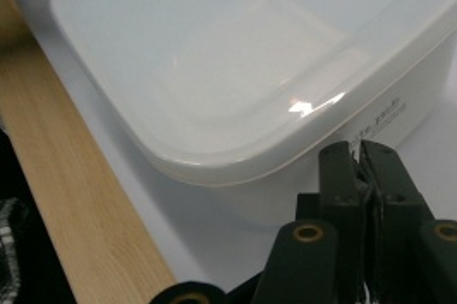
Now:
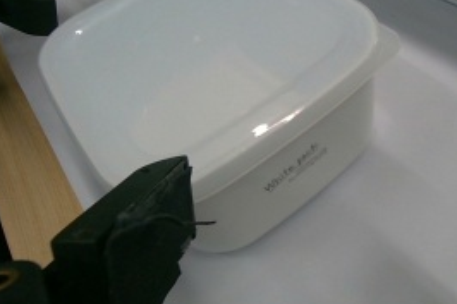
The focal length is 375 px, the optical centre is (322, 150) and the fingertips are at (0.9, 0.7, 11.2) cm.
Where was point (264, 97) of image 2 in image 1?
[320, 57]
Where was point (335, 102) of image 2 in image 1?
[415, 59]
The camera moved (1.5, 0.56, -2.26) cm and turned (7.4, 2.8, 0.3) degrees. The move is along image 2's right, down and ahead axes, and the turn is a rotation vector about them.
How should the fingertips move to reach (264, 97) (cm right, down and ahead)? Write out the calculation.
Same point in image 1: (320, 57)
Lens distortion: small
With the camera's turn undone = (320, 57) rotated by (-7.4, -2.8, -0.3) degrees = (302, 107)
Parallax in x = 302 - 264 = 38 px
Pixels from centre = 302 - 322 = -20 px
Depth = (focal length × move right - pixels from centre × move ahead) / parallax = (375 × 1.5 - (-20) × (-2.26)) / 38 = (562.5 - 45.2) / 38 = 517.3 / 38 = 13.6 cm
Right of the camera = (x - centre x) × depth / focal length = (264 - 322) × 13.6 / 375 = -2.1 cm
Down from the camera = (y - centre y) × depth / focal length = (97 - 150) × 13.6 / 375 = -1.9 cm
From the fingertips = (right, down, depth) - fingertips = (-2.1, -1.9, 13.6) - (0.9, 0.7, 11.2) = (-3.0, -2.6, 2.4) cm
Is that point where the fingertips would close? no
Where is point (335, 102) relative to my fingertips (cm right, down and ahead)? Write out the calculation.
Same point in image 1: (415, 59)
Lens distortion: small
With the camera's turn undone = (415, 59) rotated by (-7.4, -2.8, -0.3) degrees = (394, 109)
Parallax in x = 394 - 335 = 59 px
Pixels from centre = 394 - 322 = 72 px
Depth = (focal length × move right - pixels from centre × move ahead) / parallax = (375 × 1.5 - 72 × (-2.26)) / 59 = (562.5 - (-162.72)) / 59 = 725.22 / 59 = 12.3 cm
Right of the camera = (x - centre x) × depth / focal length = (335 - 322) × 12.3 / 375 = 0.4 cm
Down from the camera = (y - centre y) × depth / focal length = (102 - 150) × 12.3 / 375 = -1.6 cm
From the fingertips = (right, down, depth) - fingertips = (0.4, -1.6, 12.3) - (0.9, 0.7, 11.2) = (-0.5, -2.3, 1.1) cm
Is that point where the fingertips would close? no
